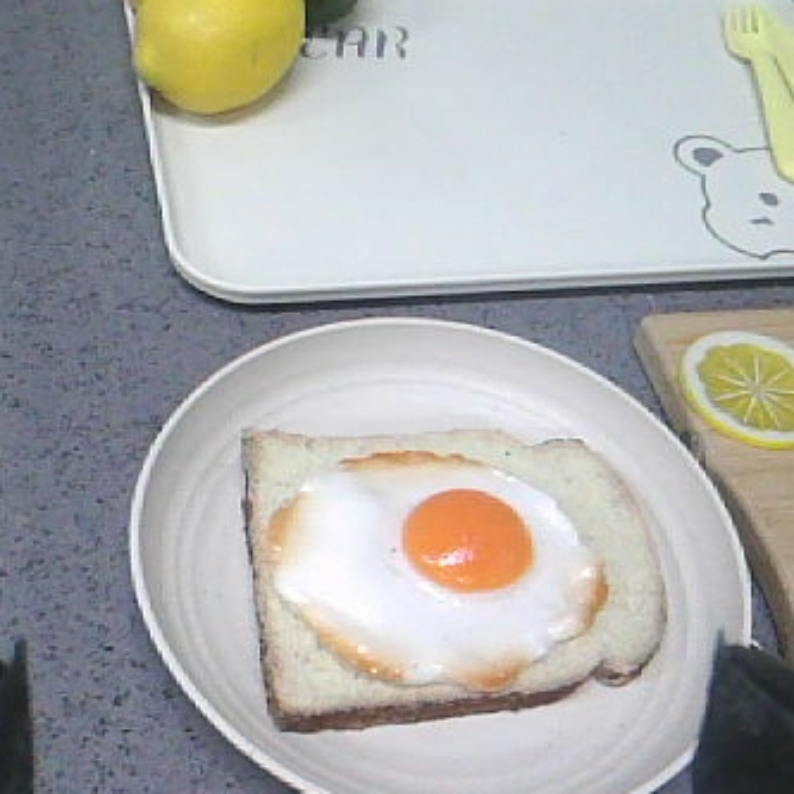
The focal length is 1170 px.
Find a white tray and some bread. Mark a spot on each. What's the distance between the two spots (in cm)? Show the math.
White tray: pixel (518, 120), depth ≈ 57.5 cm
Bread: pixel (318, 692), depth ≈ 34.1 cm
Difference in the image plane ≈ 25.0 cm
Depth difference = 57.5 - 34.1 = 23.4 cm
Straight-line distance = √(difference in the image plane² + depth difference²) = √(25.0² + 23.4²) = 34.2 cm
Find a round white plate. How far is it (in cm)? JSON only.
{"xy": [561, 764], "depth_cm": 35.1}
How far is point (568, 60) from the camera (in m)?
0.62
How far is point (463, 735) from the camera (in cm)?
35.5
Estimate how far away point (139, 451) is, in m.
0.41
